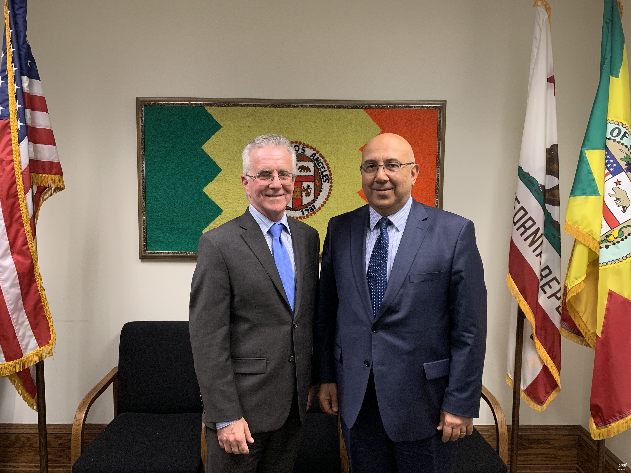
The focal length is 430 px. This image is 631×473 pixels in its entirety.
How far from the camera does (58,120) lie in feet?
8.02

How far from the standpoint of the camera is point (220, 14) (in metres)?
2.40

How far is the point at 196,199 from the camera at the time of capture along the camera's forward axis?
2453mm

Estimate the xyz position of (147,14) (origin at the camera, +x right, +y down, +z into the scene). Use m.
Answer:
(-0.94, -1.24, 2.39)

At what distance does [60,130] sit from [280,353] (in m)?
1.93

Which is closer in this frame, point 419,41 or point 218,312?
point 218,312

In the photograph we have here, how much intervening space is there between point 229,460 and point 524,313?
155 cm

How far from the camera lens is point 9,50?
193 centimetres

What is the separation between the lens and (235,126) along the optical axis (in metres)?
2.42

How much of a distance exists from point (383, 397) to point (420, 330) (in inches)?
10.6

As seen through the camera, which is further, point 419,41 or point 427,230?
point 419,41

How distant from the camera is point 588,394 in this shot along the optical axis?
2.57 m

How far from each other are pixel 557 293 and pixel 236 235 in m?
1.65

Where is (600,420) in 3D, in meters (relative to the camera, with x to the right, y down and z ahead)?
(1.28, 0.83, 1.91)

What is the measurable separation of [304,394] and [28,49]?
2.02 m

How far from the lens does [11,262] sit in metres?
1.93

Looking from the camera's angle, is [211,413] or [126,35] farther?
[126,35]

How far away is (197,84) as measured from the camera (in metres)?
2.42

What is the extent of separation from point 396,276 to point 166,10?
2.01 metres

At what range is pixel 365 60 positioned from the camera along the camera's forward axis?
2.43 metres

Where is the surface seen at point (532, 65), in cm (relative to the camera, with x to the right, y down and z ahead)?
(111, -88, 219)
